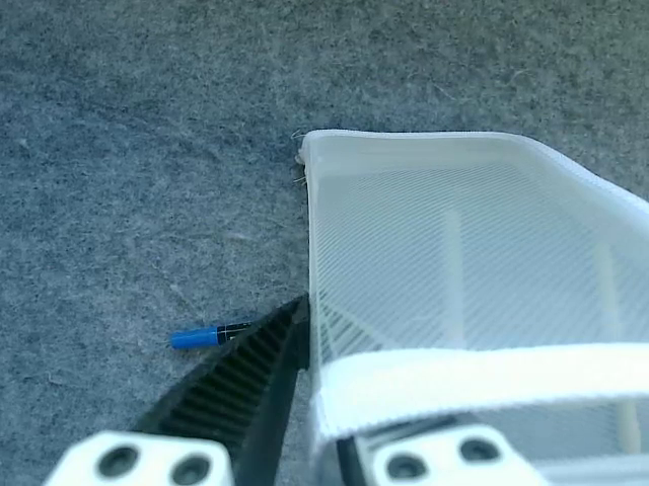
point (181, 276) camera depth	257 mm.
point (158, 214) behind point (351, 422) (depth)	177 mm.
point (464, 46)/point (581, 260) closer to camera	Point (581, 260).
point (459, 214) ↔ point (181, 276) distance	157 mm.
viewer distance to point (462, 90)	277 mm.
point (459, 214) depth estimate	246 mm.
